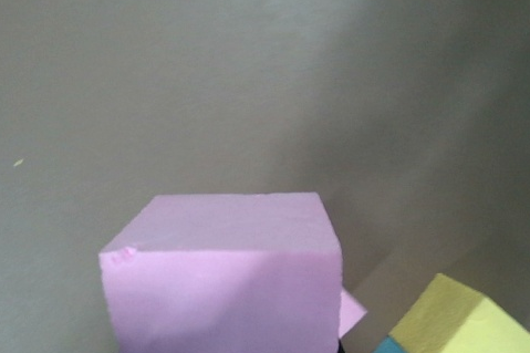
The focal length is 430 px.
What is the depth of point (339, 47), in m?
0.295
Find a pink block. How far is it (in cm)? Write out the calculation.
Location: (222, 284)
Endpoints: (111, 317), (339, 317)
Size in the image = 339 - 111 = 228 px
Physical size ~ 6.1 cm
Distance from the camera = focal length * physical size / size in the image = 430 * 6.1 / 228 = 11.5 cm
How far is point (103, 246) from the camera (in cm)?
29.0
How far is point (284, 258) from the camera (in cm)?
10.7
